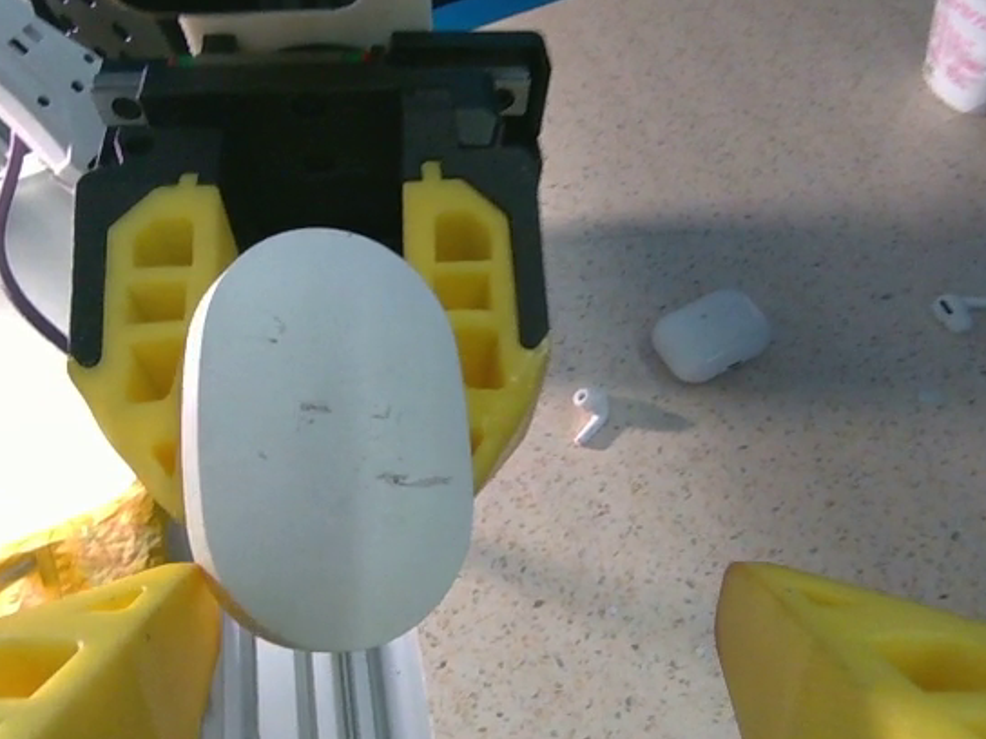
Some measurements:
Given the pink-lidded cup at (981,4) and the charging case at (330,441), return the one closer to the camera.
The charging case.
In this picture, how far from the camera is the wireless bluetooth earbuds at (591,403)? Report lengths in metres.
0.39 m.
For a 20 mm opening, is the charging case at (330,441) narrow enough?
Nope.
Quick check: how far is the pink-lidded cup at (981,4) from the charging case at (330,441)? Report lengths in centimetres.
48 cm.
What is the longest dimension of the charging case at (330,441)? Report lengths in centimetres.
5 cm.
